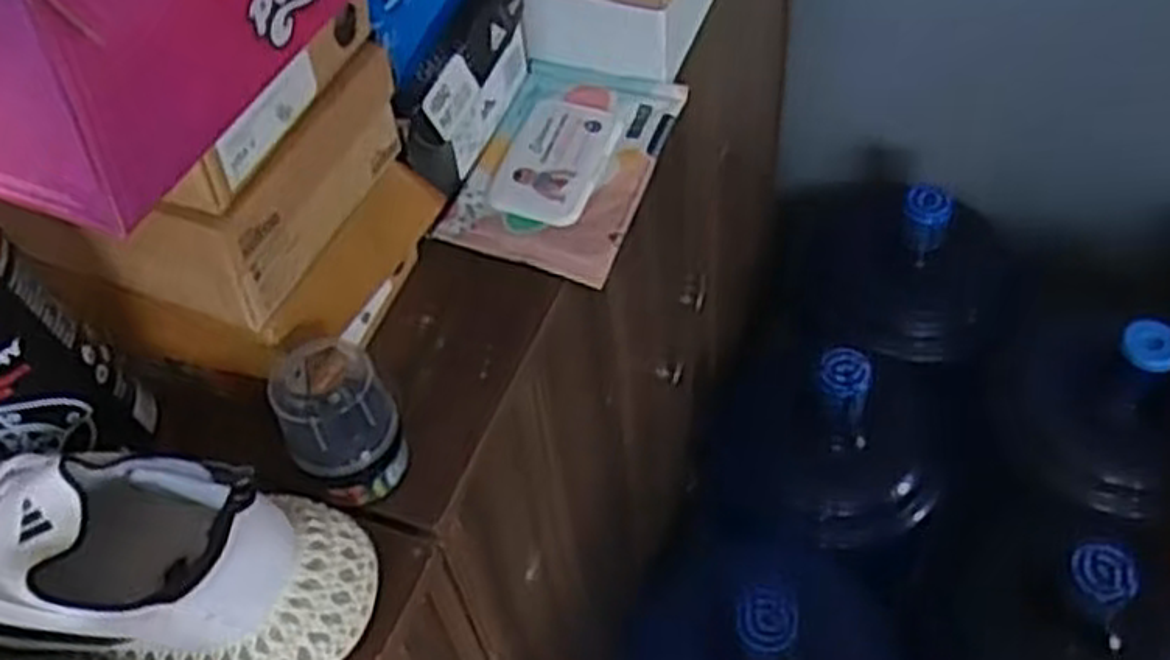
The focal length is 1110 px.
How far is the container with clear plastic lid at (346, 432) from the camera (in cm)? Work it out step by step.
Endpoints: (302, 344), (379, 500)
Actual span ≈ 8.6 cm
Span in the image = √((379 - 302)² + (500 - 344)²) = 174 px
Depth = focal length · actual span / span in the image = 1110 · 8.6 / 174 = 54.9 cm
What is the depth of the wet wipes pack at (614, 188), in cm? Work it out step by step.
Endpoints: (608, 73), (520, 264)
Actual span ≈ 13.3 cm
Span in the image = √((608 - 520)² + (264 - 73)²) = 210 px
Depth = focal length · actual span / span in the image = 1110 · 13.3 / 210 = 70.3 cm
